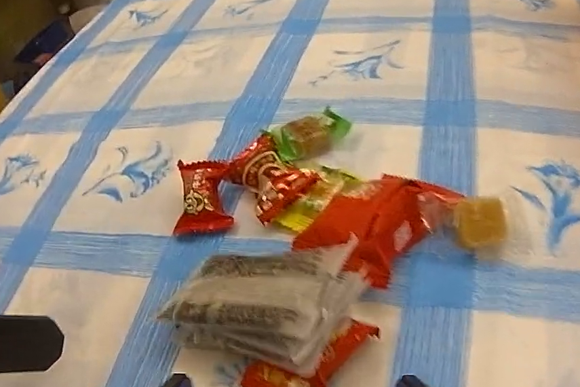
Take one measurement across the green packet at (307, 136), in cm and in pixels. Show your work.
Real size ~ 4.2 cm
Edge pixels: (276, 149), (348, 121)
Apparent size = sqrt((348 - 276)**2 + (149 - 121)**2) = 77 px
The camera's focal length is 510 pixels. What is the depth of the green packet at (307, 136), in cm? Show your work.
Depth = focal length * real size / apparent size = 510 * 4.2 / 77 = 27.8 cm
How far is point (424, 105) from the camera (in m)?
0.279
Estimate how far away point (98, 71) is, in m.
0.404
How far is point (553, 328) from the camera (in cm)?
18.5
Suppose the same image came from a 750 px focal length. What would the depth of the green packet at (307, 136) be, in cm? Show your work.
Depth = focal length * real size / apparent size = 750 * 4.2 / 77 = 40.9 cm
